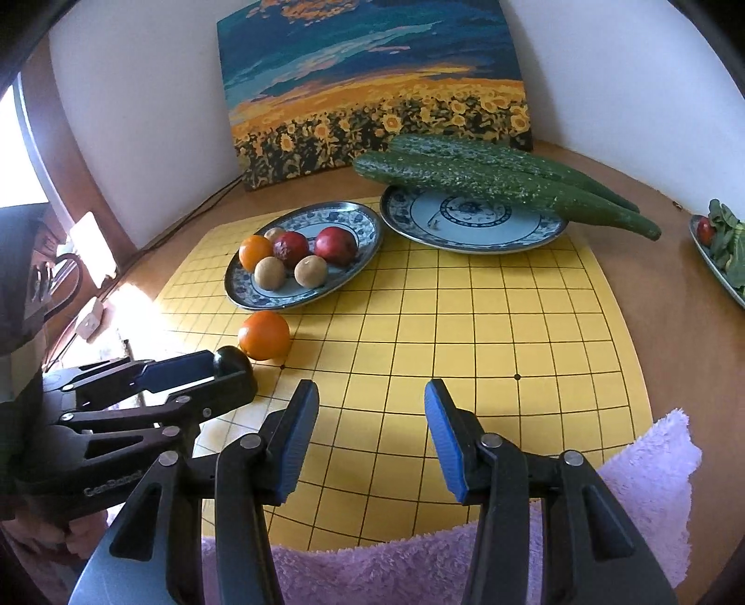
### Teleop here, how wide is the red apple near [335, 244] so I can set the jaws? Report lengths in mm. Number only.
32

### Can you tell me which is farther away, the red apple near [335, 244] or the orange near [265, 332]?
red apple

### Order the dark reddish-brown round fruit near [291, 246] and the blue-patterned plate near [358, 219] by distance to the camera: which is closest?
dark reddish-brown round fruit

